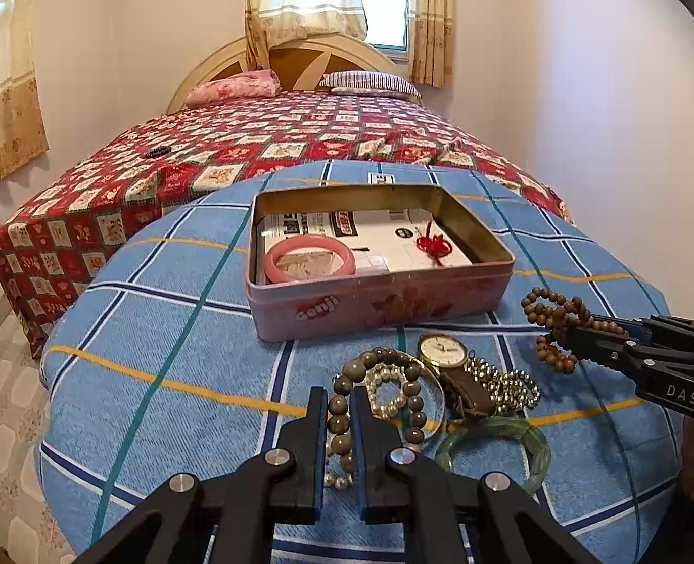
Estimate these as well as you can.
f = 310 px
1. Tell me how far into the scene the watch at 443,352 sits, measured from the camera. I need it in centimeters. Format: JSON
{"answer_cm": 18.9}
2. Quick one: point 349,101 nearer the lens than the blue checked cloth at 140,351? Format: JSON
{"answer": false}
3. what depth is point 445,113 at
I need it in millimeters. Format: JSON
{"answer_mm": 2081}
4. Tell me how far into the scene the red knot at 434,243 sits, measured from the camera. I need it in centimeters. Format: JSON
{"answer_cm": 28.9}
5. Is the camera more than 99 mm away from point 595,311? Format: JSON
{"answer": true}
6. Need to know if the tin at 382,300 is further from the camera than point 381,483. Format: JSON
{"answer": true}
